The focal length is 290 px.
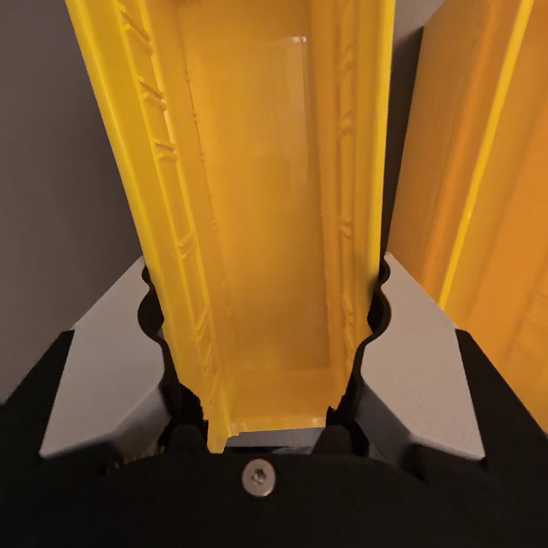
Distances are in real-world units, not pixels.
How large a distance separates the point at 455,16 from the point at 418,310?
0.555 ft

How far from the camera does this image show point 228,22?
16.3 cm

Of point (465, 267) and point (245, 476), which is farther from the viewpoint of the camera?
point (465, 267)

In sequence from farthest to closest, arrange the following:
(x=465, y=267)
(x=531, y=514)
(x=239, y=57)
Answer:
(x=465, y=267)
(x=239, y=57)
(x=531, y=514)

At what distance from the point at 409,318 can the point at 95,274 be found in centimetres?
32.0

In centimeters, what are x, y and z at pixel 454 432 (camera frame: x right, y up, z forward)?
(3.7, -3.3, 6.1)

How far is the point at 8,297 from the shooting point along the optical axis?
322 millimetres

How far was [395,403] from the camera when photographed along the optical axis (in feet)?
0.217

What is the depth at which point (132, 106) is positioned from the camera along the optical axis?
0.368ft

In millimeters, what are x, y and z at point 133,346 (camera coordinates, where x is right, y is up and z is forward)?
(-39, -20, 80)

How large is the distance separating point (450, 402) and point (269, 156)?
168 millimetres

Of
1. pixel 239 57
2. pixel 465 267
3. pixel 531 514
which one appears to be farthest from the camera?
pixel 465 267

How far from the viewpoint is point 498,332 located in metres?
0.261

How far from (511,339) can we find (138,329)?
29.5cm

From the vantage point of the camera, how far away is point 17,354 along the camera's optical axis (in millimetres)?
357

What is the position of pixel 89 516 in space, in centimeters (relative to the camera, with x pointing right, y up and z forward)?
(-2.9, -3.8, 4.5)

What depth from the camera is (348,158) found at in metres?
0.134

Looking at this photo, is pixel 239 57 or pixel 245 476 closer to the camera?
pixel 245 476

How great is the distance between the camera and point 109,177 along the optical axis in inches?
10.45

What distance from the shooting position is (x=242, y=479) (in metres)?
0.050

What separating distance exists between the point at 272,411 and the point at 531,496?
19.0 centimetres

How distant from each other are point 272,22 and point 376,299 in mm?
165
